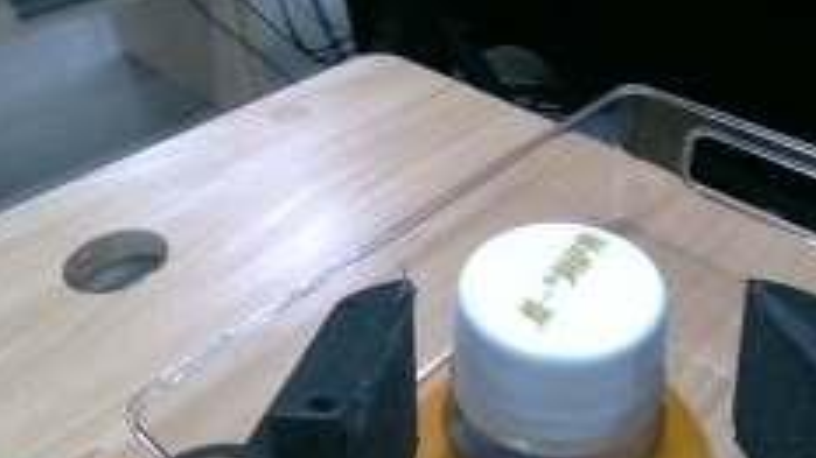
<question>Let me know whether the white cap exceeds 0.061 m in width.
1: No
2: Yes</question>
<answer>1</answer>
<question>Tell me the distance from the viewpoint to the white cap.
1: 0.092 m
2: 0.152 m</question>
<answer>1</answer>
